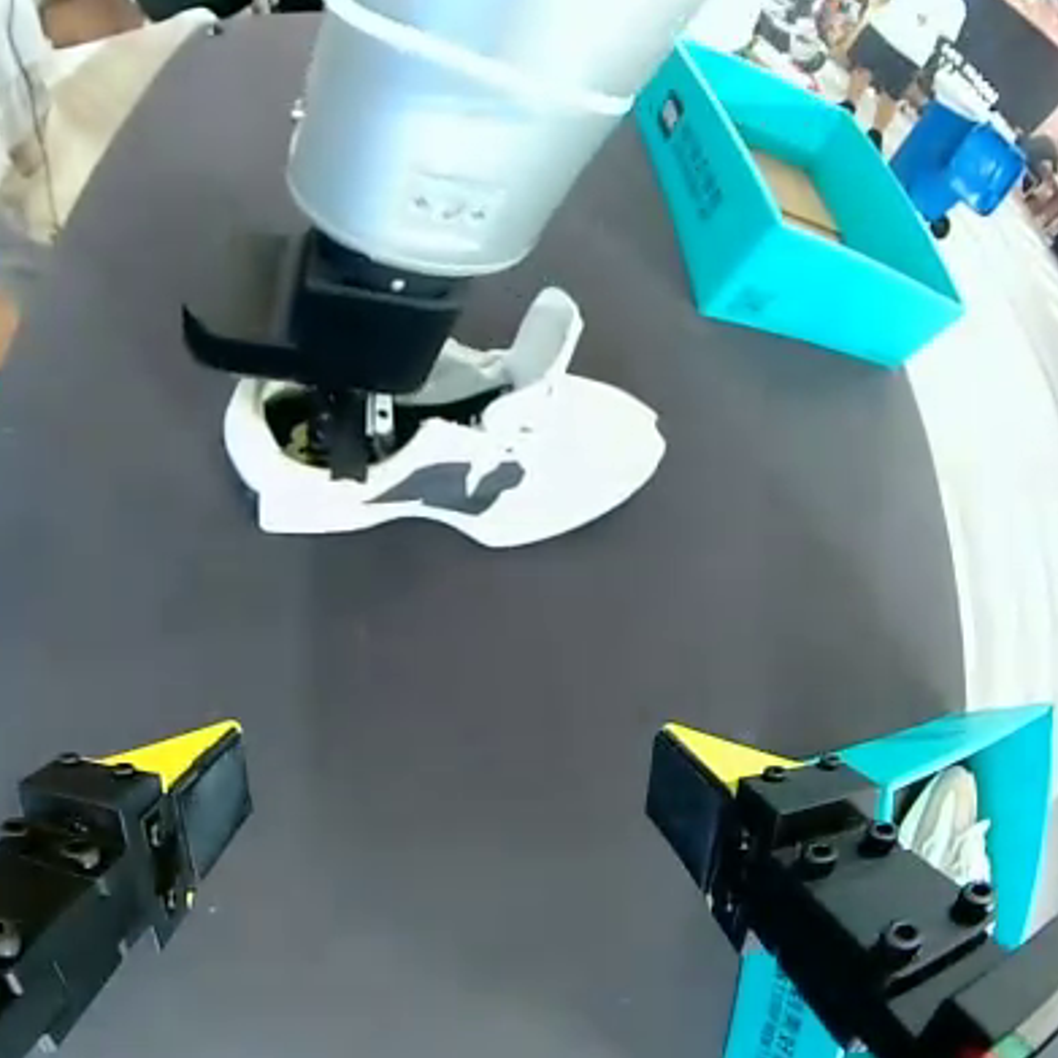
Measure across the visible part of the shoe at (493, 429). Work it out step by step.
Real span ≈ 25.1 cm
Opposite edges: (259, 499), (622, 391)
Span in the image = √((622 - 259)² + (499 - 391)²) = 379 px
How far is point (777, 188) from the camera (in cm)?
57.2
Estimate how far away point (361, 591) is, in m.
0.372
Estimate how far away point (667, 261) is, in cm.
49.8
